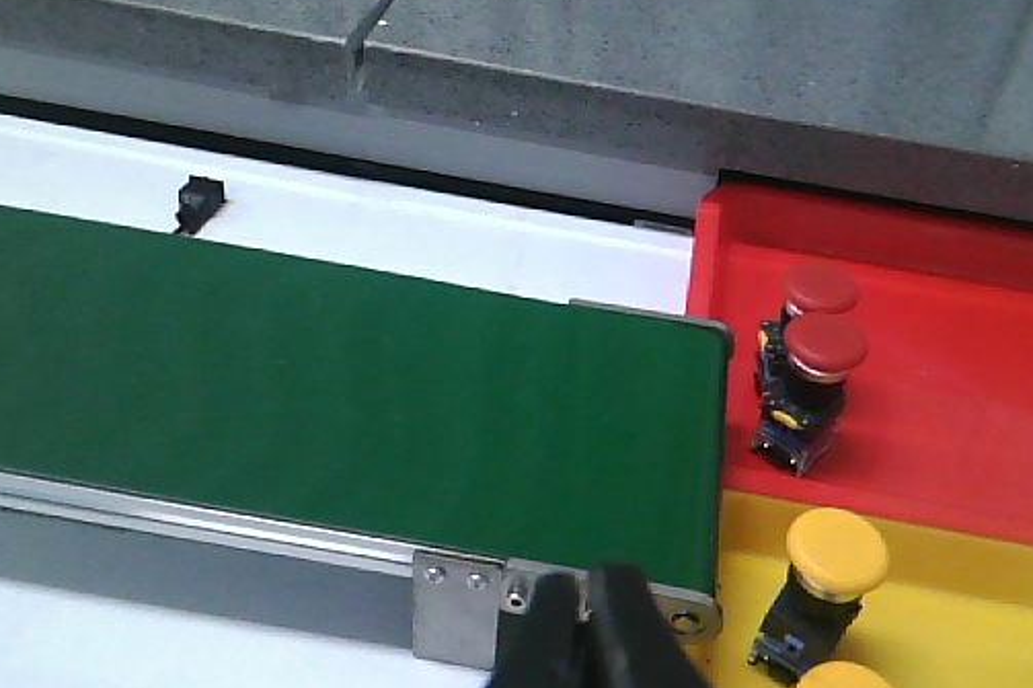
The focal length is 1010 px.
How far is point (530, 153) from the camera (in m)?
0.630
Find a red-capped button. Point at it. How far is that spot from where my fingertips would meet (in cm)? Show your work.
Where the fingertips would meet: pixel (611, 650), depth ≈ 11.7 cm
Red-capped button: pixel (818, 284), depth ≈ 49.4 cm
Forward = object depth − fingertip depth = 49.4 − 11.7 = 37.7 cm
Right of the fingertips ≈ 11.1 cm
Down from the fingertips ≈ -7.5 cm
Total distance = √(forward² + right² + down²) = √(37.7² + 11.1² + (-7.5)²) = 40.0 cm
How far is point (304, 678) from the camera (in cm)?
39.9
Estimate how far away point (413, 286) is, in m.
0.469
